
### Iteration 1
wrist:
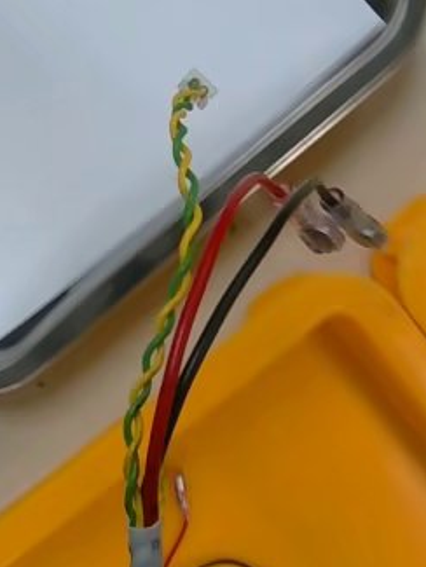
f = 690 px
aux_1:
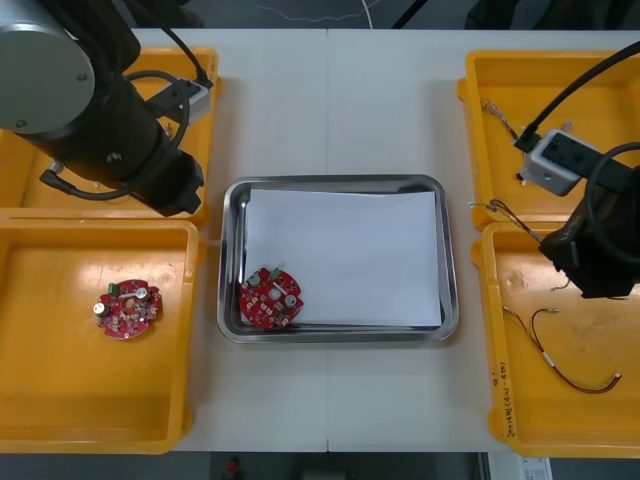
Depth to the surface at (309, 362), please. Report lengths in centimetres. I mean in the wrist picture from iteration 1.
30.7 cm.


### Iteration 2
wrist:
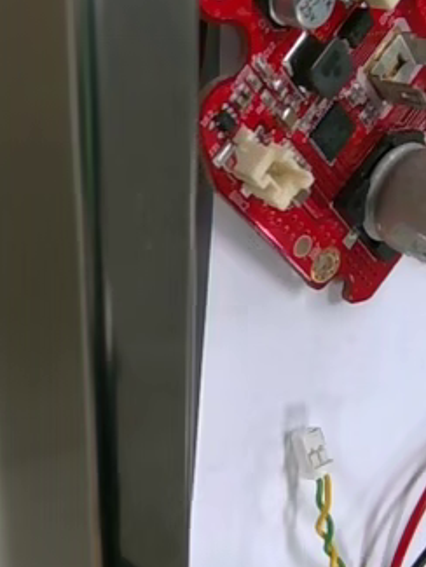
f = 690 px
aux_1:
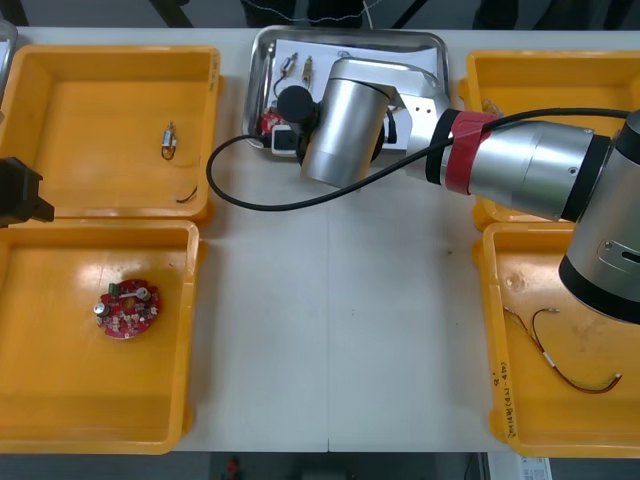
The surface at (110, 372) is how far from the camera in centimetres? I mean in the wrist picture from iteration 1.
30.8 cm.

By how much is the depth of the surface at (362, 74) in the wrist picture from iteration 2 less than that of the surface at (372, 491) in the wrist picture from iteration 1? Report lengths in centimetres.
20.0 cm.

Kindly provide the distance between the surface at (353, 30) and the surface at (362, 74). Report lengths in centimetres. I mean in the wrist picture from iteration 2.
0.7 cm.

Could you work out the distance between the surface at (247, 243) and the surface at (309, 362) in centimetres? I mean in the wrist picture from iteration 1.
5.9 cm.

